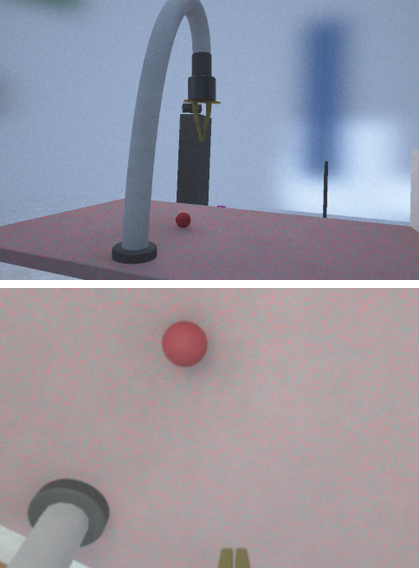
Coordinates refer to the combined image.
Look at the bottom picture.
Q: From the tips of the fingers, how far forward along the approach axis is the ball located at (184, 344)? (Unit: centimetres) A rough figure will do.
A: 20 cm
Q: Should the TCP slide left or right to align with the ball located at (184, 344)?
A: Left
